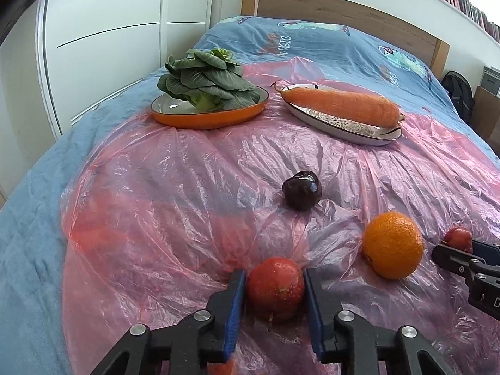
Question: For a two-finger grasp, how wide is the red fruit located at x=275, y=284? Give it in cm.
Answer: approx. 3 cm

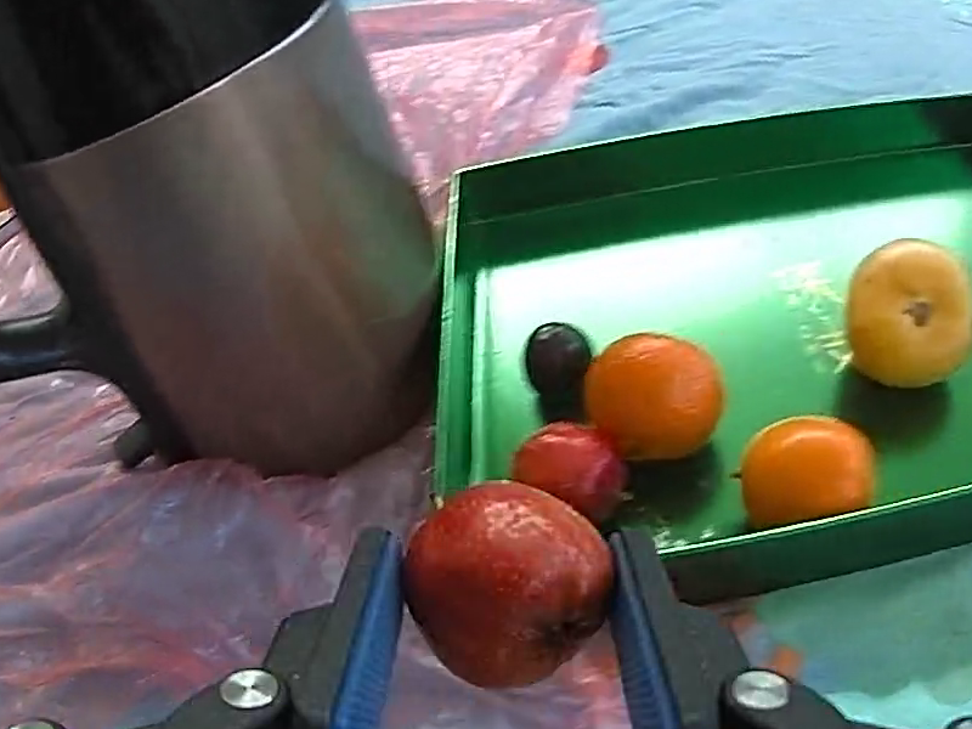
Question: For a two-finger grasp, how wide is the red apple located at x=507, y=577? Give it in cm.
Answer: approx. 3 cm

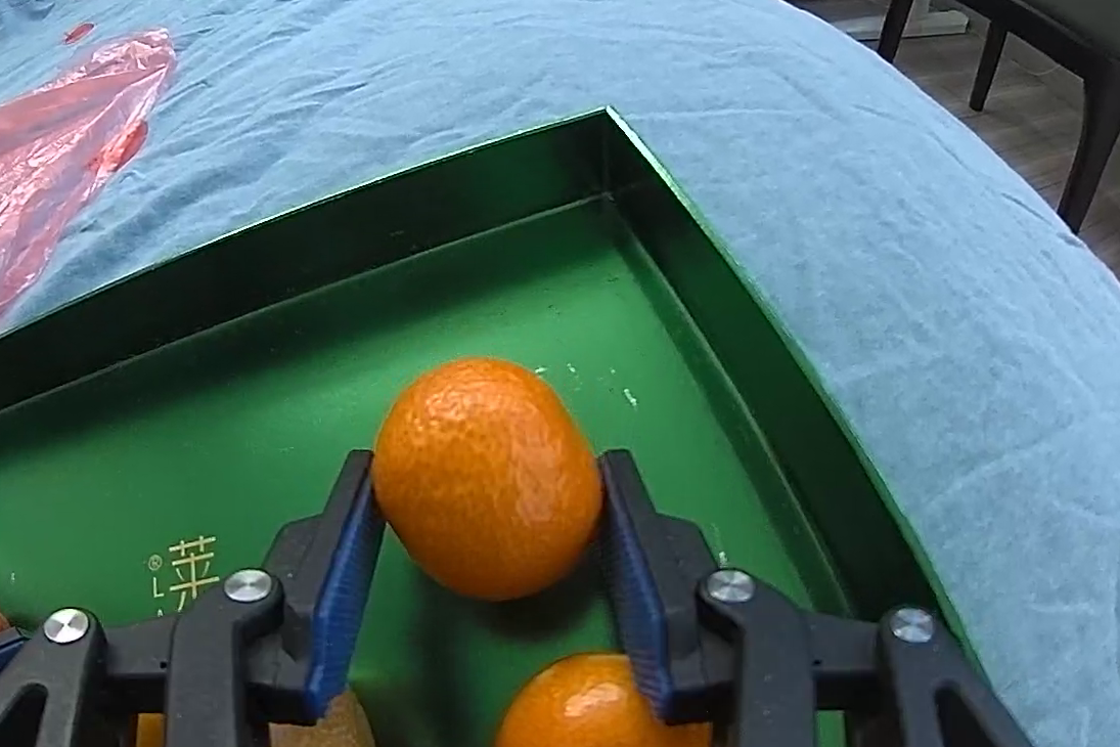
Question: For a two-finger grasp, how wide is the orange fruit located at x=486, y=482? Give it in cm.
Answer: approx. 4 cm

